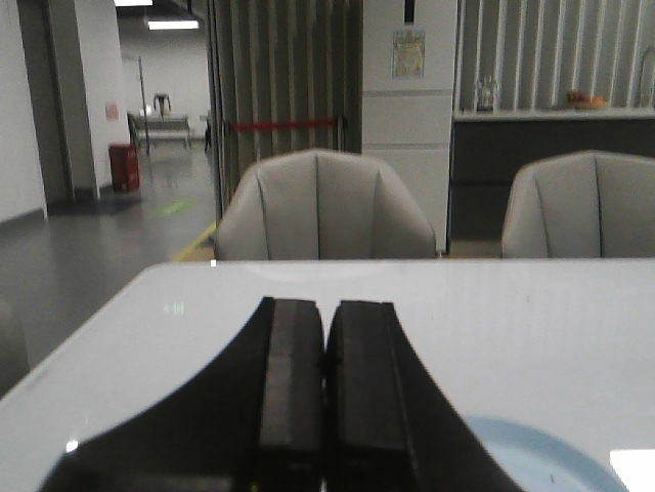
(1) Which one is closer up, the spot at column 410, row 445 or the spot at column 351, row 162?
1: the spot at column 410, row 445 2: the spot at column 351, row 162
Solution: 1
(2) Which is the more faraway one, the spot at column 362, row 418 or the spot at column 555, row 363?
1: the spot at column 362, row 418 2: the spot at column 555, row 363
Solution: 2
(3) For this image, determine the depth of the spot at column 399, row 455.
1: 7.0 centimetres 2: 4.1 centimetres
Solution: 1
